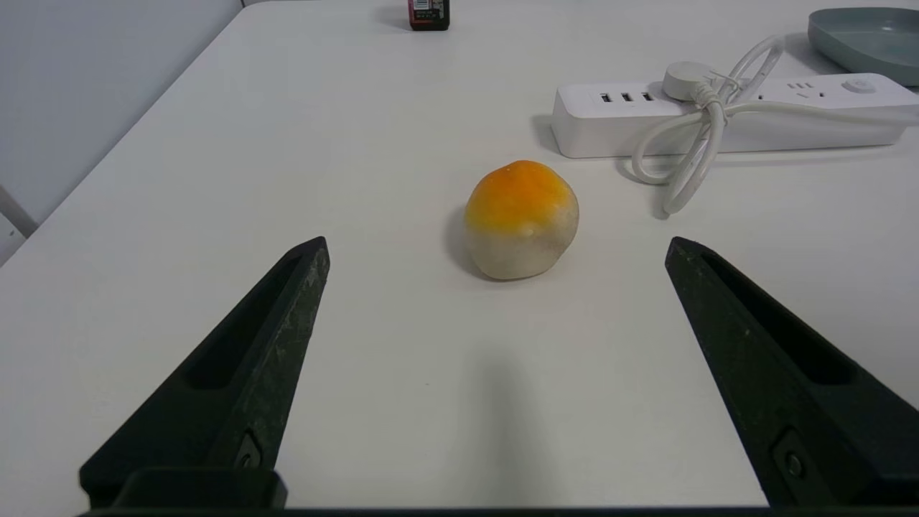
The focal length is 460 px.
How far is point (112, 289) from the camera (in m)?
0.235
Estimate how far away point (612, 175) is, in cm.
29.6
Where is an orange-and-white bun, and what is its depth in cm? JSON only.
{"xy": [521, 219], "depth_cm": 21.2}
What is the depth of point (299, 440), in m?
0.178
